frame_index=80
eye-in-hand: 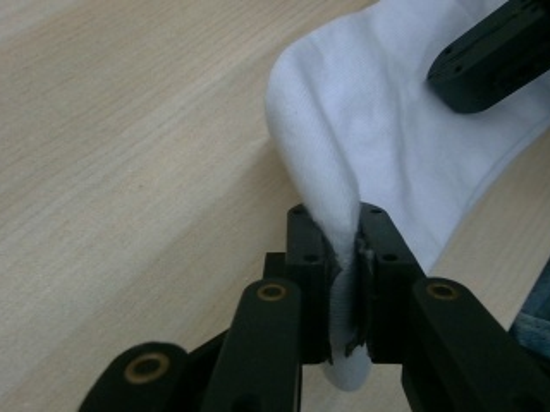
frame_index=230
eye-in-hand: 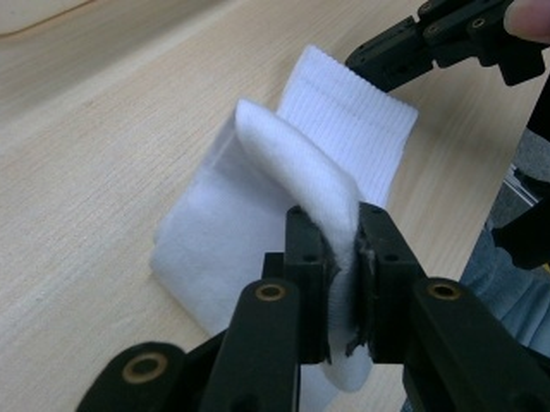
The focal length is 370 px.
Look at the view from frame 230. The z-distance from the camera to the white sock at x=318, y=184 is 0.099m.
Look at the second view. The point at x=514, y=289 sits 0.272m from the camera.
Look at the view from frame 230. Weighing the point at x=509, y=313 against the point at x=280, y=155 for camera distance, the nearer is the point at x=280, y=155.
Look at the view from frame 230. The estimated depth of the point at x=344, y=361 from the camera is 0.092m.
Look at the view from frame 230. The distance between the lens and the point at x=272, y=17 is 0.218m.
